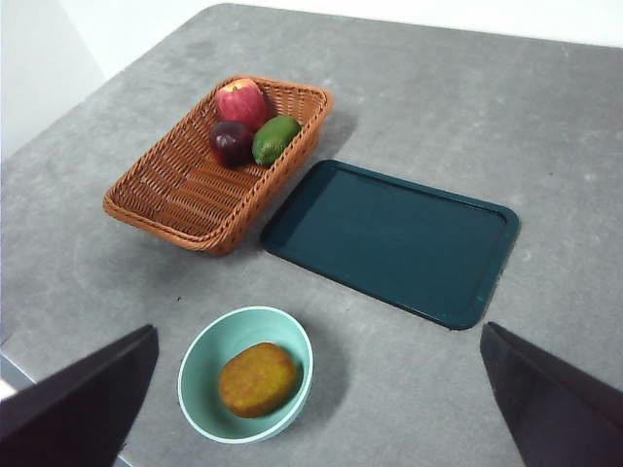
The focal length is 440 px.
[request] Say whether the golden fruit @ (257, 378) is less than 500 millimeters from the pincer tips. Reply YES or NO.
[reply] YES
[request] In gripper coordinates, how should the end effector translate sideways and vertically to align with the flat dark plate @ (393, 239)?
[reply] right: 85 millimeters, down: 117 millimeters
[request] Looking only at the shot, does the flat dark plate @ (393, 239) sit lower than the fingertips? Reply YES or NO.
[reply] NO
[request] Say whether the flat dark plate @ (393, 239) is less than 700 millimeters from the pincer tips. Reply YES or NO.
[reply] YES
